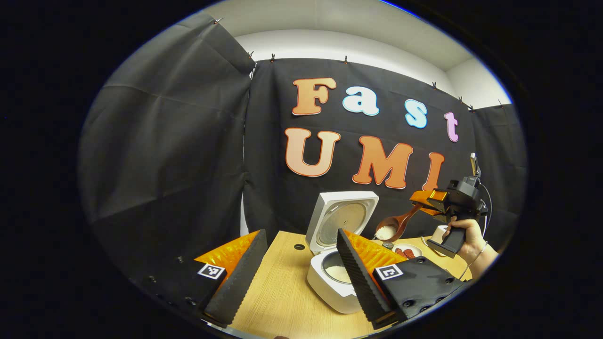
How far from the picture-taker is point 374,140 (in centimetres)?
77.9

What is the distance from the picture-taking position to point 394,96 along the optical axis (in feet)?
2.396

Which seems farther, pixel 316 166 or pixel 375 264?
pixel 316 166

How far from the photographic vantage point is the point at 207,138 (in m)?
0.603

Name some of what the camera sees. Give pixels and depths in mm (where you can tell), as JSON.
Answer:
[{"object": "table", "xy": [278, 301]}, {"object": "spoon", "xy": [395, 222], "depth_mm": 319}, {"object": "open cooker", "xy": [337, 263], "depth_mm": 447}]

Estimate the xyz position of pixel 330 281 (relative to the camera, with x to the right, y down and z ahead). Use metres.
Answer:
(0.078, 0.337, 0.296)

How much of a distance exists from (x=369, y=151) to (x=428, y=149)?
45.6 centimetres

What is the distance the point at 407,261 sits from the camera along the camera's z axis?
62 millimetres

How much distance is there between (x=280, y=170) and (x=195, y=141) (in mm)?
556

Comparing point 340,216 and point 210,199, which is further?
point 210,199

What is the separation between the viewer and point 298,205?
940mm

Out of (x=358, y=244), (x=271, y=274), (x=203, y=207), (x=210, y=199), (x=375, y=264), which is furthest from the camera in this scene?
(x=210, y=199)

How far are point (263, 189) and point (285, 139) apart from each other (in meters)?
0.408

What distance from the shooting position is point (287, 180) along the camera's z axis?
940 mm

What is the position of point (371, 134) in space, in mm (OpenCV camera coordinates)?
(413, -247, 787)

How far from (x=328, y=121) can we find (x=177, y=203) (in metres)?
0.899

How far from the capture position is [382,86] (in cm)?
73.9

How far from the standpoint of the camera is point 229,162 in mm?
795
